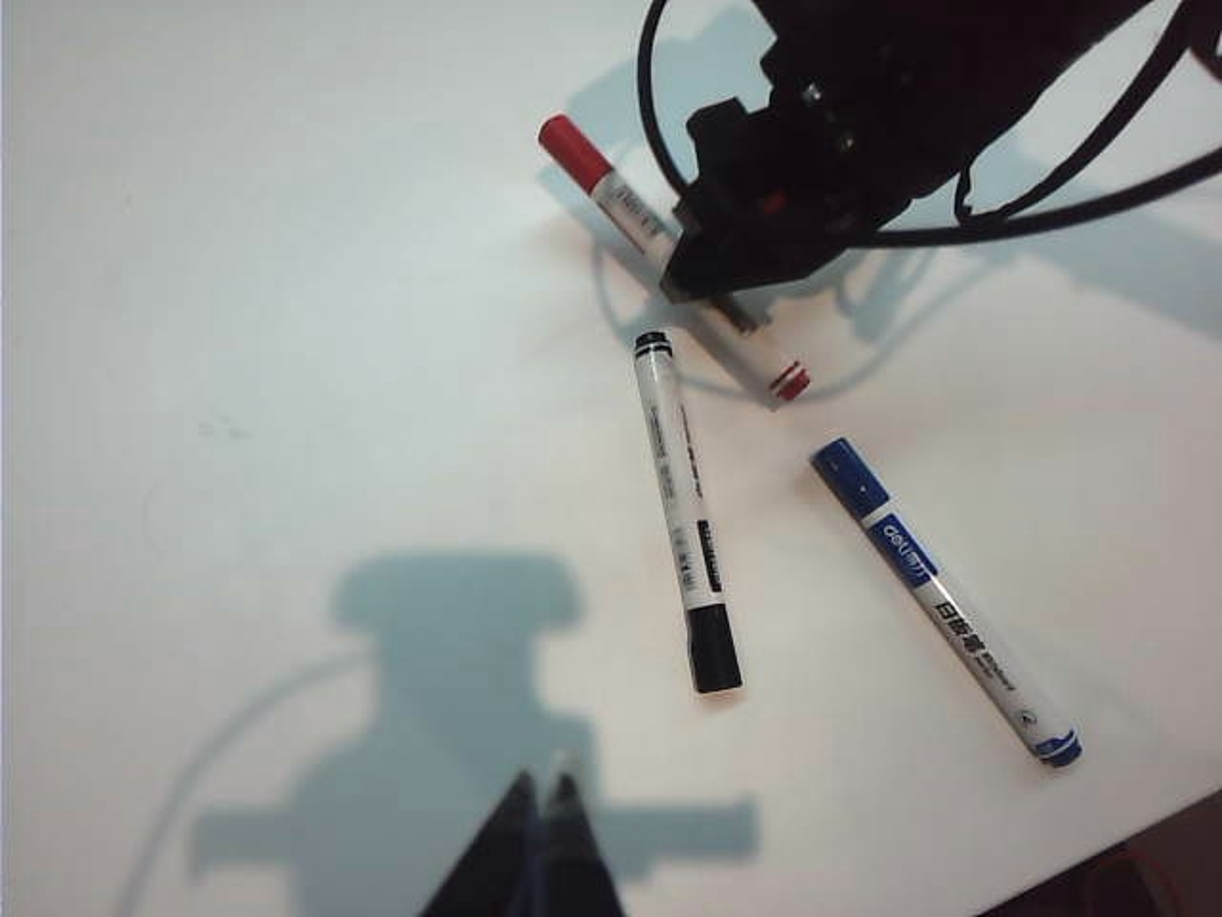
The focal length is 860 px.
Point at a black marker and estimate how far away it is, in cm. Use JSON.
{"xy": [680, 507], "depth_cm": 34.3}
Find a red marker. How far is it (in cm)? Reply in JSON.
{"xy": [596, 184], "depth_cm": 34.1}
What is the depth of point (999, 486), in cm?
35.5
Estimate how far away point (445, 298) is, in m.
0.370
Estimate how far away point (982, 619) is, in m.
0.333
